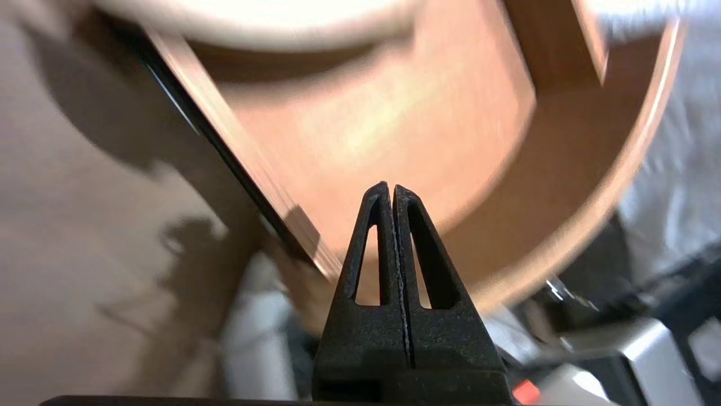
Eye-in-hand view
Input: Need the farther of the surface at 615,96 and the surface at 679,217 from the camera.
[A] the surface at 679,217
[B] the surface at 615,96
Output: [A]
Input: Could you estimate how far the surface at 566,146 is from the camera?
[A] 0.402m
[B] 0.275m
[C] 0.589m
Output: [B]
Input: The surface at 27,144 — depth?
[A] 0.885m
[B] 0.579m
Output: [B]
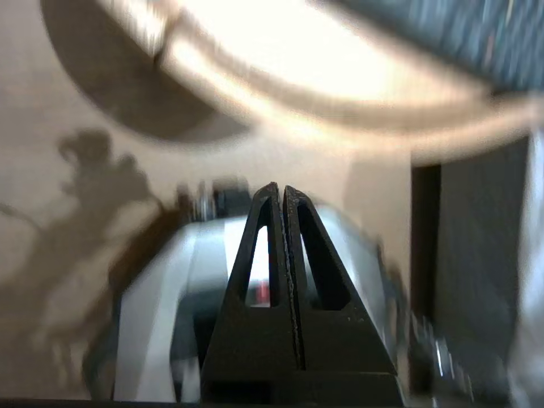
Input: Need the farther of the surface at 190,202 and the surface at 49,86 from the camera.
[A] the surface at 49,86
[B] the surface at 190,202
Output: [B]
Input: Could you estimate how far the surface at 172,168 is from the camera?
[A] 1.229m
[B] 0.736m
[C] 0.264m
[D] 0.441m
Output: [B]
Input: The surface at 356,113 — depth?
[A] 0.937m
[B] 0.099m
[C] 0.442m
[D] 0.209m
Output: [D]
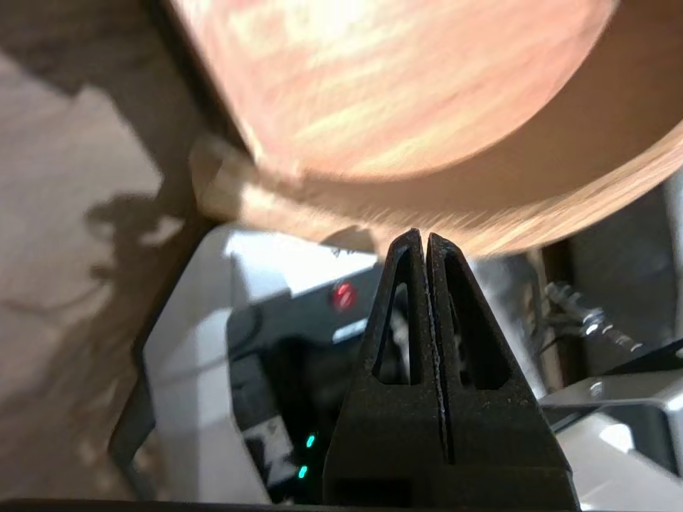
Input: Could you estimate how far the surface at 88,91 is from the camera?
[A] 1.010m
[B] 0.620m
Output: [B]
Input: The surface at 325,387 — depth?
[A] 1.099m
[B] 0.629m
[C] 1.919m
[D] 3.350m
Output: [B]
